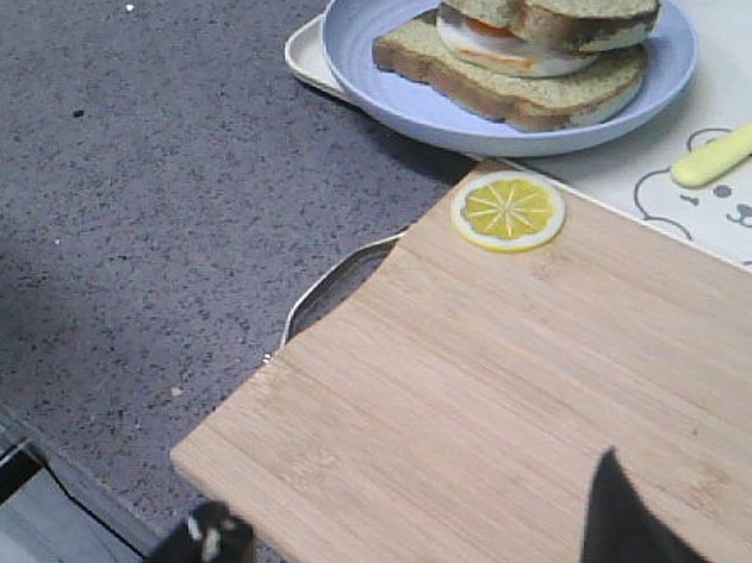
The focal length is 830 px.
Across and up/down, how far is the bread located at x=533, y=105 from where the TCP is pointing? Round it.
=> 7 cm right and 2 cm up
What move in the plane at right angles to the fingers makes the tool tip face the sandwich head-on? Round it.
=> 7 cm right and 6 cm up
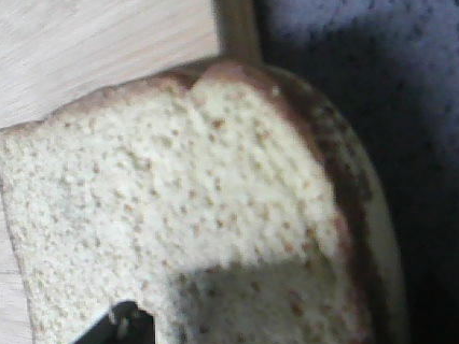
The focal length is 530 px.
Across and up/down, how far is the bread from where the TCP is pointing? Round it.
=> 2 cm left and 3 cm up
